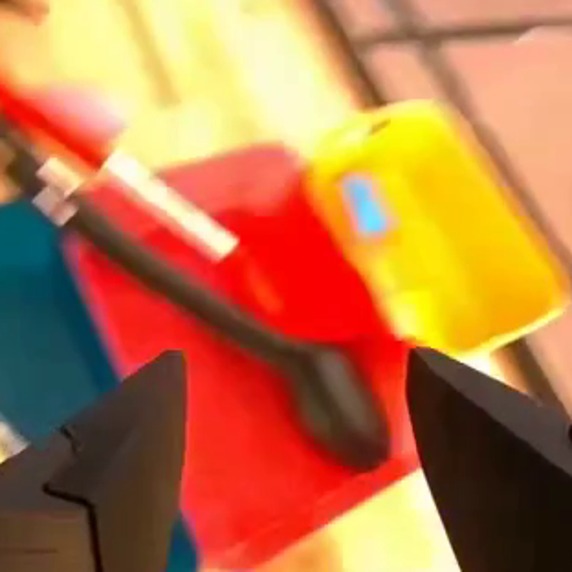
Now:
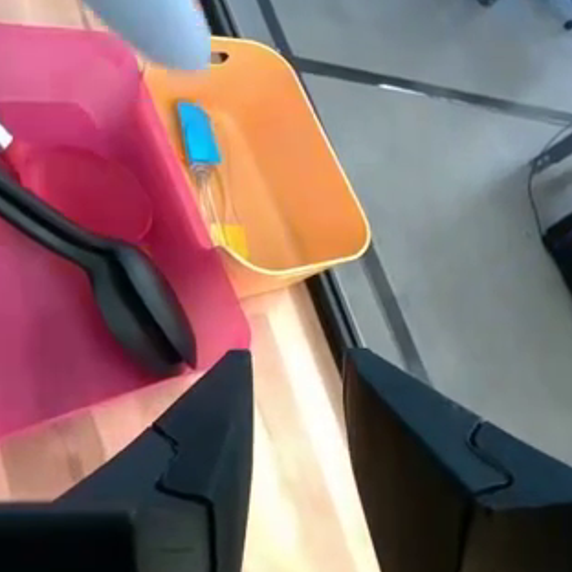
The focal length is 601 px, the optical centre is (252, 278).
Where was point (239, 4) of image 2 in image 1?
out of view
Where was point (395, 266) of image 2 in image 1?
[571, 233]
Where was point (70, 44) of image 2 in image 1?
[239, 163]
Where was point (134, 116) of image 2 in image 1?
[307, 215]
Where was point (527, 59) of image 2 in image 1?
out of view
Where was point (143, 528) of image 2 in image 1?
on the gripper
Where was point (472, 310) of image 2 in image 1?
out of view
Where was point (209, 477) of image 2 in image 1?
on the gripper
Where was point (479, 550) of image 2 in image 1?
on the gripper
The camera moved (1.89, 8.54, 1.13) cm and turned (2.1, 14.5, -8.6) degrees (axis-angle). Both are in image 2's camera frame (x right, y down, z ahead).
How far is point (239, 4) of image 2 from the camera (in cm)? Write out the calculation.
Match in image 1: out of view, so can't triangulate
Depth by eye: about 219.5 cm
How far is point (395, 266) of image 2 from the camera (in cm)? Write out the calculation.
Match in image 1: (571, 233)
Lens distortion: small
Without the rotation = (571, 233) rotated by (-2.1, -14.5, 8.6) degrees = (397, 291)
Parallax in y = 291 - 266 = 25 px
Pixels from centre = 291 - 278 = 13 px
Depth = (focal length * move down - pixels from centre * move ahead) / parallax = (601 * 8.54 - 13 * 1.13) / 25 = (5132.54 - 14.69) / 25 = 5117.85 / 25 = 204.7 cm
